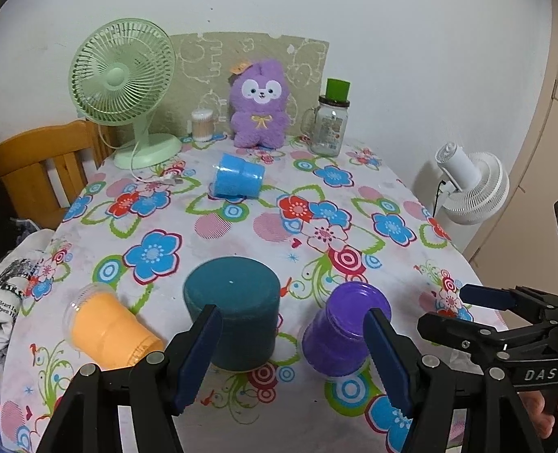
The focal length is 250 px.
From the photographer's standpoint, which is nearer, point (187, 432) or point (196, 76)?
point (187, 432)

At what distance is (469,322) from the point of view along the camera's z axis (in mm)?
107

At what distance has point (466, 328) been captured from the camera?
4.11 inches

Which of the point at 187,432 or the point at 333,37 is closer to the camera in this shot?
the point at 187,432

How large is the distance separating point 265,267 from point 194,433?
0.524ft

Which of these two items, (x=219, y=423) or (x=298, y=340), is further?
(x=298, y=340)

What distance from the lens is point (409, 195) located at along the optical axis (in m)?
0.485

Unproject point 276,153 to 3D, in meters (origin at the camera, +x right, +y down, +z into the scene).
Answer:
(-0.007, -0.167, 0.558)

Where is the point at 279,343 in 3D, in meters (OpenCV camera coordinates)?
(0.000, 0.114, 0.227)

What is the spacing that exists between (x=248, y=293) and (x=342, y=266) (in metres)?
0.192

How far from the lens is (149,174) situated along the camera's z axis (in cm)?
45.5

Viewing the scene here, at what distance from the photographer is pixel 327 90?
489 millimetres

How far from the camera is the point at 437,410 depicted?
4.5 cm

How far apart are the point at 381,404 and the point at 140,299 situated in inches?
10.92

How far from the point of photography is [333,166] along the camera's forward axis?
53.4cm

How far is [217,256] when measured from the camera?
1.008 ft

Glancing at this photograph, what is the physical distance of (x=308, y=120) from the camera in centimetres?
65.1

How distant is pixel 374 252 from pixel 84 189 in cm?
56.2

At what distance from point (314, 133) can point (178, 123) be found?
0.357 m

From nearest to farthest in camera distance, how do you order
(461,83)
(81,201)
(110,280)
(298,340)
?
(298,340) → (110,280) → (81,201) → (461,83)

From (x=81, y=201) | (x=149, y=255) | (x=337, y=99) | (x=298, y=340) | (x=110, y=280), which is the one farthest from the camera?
(x=337, y=99)

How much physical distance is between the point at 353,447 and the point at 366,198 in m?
0.403

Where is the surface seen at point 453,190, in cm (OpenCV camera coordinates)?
(58.0, -13.0, 68.5)
